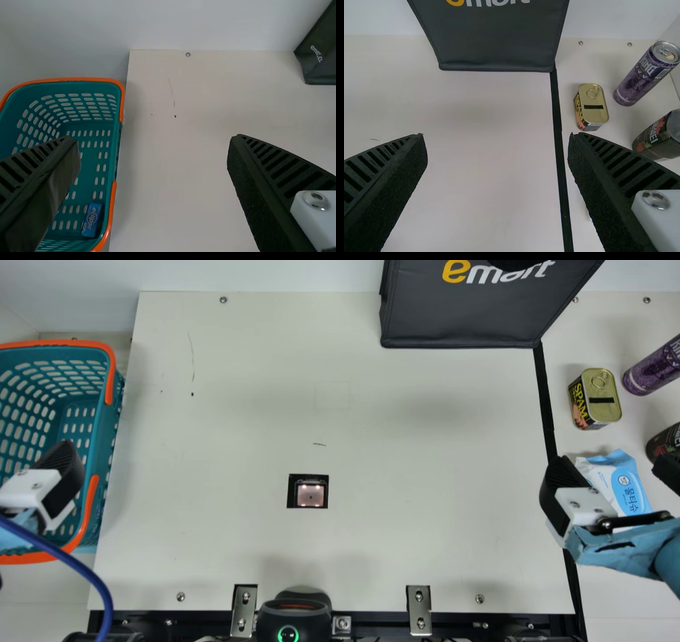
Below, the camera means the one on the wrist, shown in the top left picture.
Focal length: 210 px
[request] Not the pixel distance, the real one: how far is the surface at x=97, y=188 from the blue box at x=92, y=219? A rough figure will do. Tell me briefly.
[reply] Estimated: 8 centimeters.
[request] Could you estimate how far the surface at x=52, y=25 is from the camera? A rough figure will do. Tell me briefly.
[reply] Roughly 53 centimeters from the viewpoint.
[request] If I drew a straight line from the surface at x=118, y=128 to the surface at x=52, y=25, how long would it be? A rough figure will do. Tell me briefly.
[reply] About 35 centimeters, straight-line.
